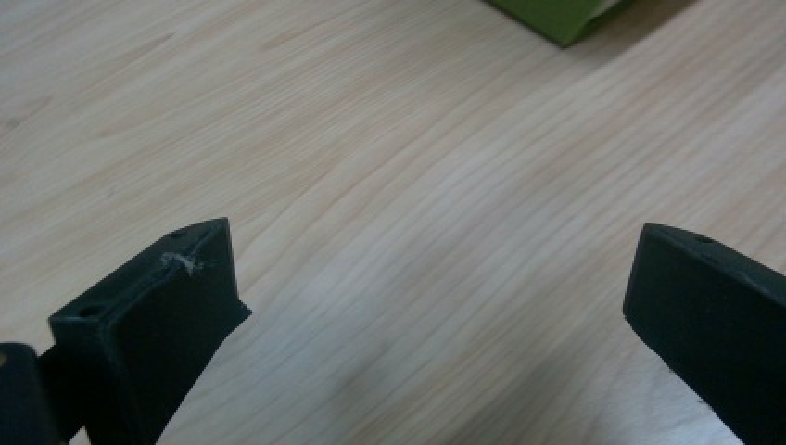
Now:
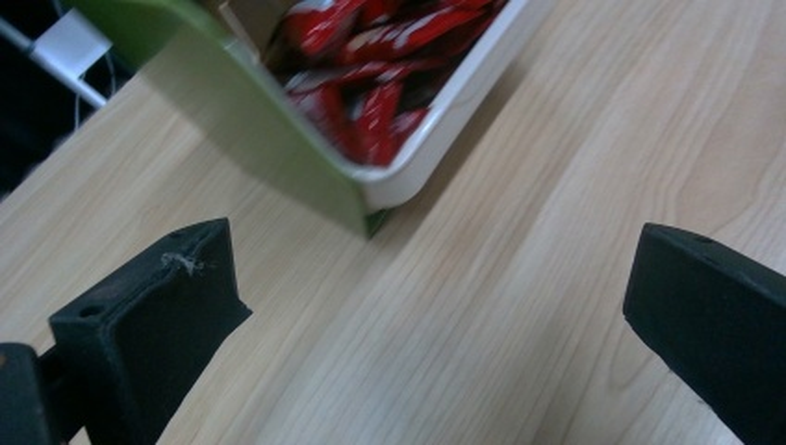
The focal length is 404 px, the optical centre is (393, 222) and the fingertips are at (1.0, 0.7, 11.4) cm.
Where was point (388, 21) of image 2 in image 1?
out of view
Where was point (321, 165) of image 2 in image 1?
out of view
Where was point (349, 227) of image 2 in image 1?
[539, 32]
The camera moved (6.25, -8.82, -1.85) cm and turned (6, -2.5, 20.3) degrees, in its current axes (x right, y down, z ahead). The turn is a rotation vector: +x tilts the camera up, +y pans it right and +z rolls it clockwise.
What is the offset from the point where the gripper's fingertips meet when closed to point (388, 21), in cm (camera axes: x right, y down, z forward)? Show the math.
In image 1: out of view, so can't triangulate
Depth ≈ 15.5 cm
Right of the camera = (x − centre x) × depth / focal length = (388 − 393) × 15.5 / 404 = -0.2 cm
Down from the camera = (y − centre y) × depth / focal length = (21 − 222) × 15.5 / 404 = -7.7 cm
From the fingertips = (right, down, depth) − fingertips = (-0.2, -7.7, 15.5) − (1.0, 0.7, 11.4) = (-1.2, -8.4, 4.1) cm
Between the fingers? no
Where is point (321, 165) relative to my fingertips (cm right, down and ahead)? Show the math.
In image 1: out of view, so can't triangulate
Depth ≈ 13.7 cm
Right of the camera = (x − centre x) × depth / focal length = (321 − 393) × 13.7 / 404 = -2.4 cm
Down from the camera = (y − centre y) × depth / focal length = (165 − 222) × 13.7 / 404 = -1.9 cm
From the fingertips = (right, down, depth) − fingertips = (-2.4, -1.9, 13.7) − (1.0, 0.7, 11.4) = (-3.4, -2.6, 2.3) cm
Between the fingers? no
